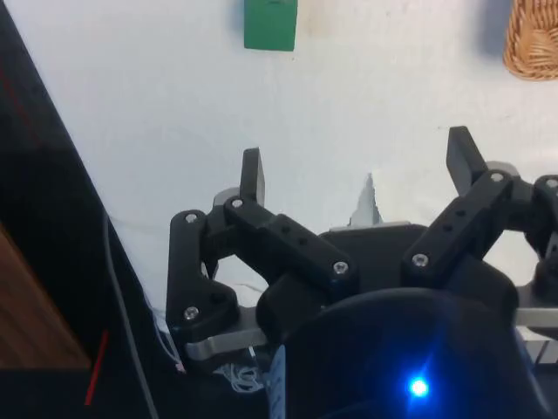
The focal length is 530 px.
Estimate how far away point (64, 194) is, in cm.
156.9
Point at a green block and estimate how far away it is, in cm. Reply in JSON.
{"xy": [269, 25], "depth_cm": 50.2}
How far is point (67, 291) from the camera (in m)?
1.405
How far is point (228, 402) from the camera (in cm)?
117.7
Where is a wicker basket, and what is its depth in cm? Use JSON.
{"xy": [532, 53], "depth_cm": 52.5}
